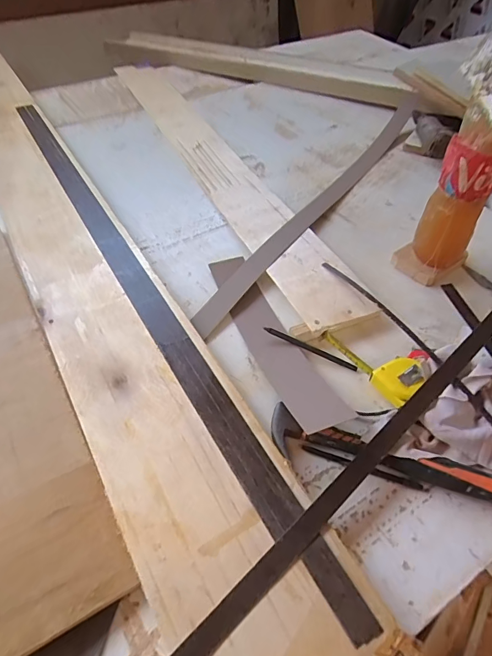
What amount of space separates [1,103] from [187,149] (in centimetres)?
53.4

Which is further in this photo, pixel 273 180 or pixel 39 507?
pixel 273 180

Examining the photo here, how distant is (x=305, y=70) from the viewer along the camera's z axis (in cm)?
121.8

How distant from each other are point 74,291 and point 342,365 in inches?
15.95

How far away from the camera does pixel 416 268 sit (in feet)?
2.20

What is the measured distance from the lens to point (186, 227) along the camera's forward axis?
2.479 feet

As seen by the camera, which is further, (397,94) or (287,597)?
(397,94)

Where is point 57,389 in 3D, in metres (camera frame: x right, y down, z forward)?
(-0.237, 0.077, 0.515)

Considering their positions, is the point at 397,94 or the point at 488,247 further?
the point at 397,94

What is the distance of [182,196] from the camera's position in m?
0.83

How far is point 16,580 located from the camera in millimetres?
370

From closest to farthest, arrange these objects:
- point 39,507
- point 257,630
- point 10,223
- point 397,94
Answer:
point 257,630, point 39,507, point 10,223, point 397,94

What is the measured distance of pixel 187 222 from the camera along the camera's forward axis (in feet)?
2.51

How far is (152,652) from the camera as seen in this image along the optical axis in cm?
35.9

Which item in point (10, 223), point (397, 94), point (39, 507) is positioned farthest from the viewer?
point (397, 94)

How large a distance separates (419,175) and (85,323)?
28.70 inches

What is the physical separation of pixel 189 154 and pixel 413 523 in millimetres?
834

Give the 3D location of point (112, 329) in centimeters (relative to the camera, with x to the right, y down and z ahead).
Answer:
(-18.4, 0.2, 56.6)

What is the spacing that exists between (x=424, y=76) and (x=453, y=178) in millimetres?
477

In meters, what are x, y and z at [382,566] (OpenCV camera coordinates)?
(0.135, 0.236, 0.405)

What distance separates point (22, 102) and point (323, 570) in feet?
4.12

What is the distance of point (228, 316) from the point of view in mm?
610

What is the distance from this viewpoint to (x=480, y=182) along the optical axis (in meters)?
0.55
